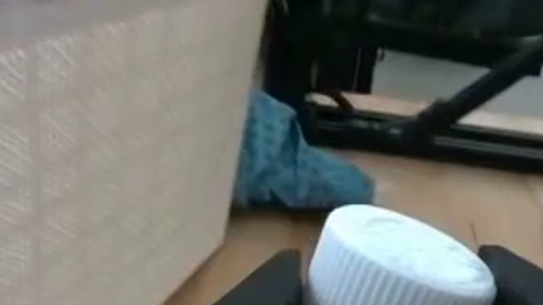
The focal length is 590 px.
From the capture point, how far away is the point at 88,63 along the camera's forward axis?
23.7 centimetres

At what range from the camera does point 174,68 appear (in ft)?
0.975

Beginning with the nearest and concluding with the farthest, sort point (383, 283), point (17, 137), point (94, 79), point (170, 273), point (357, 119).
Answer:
point (383, 283)
point (17, 137)
point (94, 79)
point (170, 273)
point (357, 119)

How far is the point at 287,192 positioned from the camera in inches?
18.92

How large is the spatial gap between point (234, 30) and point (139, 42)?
3.53 inches

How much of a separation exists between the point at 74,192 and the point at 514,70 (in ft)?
1.505

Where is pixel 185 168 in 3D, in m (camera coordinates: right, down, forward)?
(-0.048, 0.009, 0.346)

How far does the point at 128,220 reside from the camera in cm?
30.6

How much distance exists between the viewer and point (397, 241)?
96mm

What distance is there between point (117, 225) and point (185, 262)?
0.101 meters

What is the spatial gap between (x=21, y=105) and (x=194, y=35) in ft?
0.362

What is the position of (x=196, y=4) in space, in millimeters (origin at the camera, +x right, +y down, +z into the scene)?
(-35, -71, 293)

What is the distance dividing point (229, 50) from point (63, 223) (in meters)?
0.141

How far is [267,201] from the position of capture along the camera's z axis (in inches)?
19.89

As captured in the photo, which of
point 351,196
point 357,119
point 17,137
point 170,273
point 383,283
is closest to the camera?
point 383,283

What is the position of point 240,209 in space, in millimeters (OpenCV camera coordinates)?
(-24, 47, 494)

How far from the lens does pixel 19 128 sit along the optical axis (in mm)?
215

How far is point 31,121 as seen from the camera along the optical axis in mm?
220

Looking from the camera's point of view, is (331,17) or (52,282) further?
(331,17)

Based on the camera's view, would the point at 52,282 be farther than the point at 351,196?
No

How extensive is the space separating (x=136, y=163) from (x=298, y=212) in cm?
22.7

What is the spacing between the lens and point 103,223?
0.285 m

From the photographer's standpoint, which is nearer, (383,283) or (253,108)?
(383,283)
